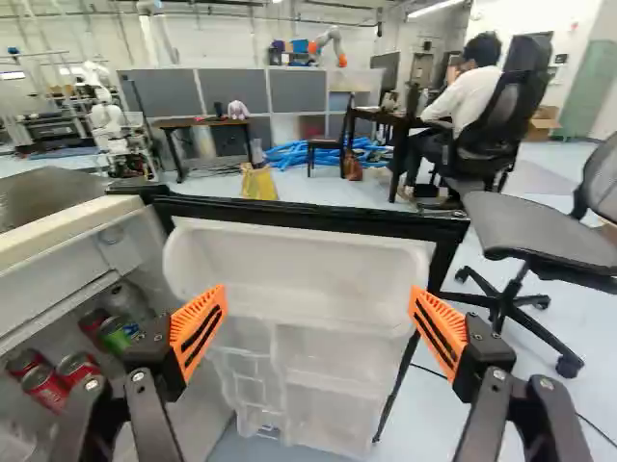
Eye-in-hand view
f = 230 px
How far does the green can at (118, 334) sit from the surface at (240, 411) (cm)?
37.3 cm.

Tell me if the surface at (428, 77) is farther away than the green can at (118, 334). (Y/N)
Y.

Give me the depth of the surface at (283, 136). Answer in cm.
348.8 cm.

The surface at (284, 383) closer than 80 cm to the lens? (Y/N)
Y.

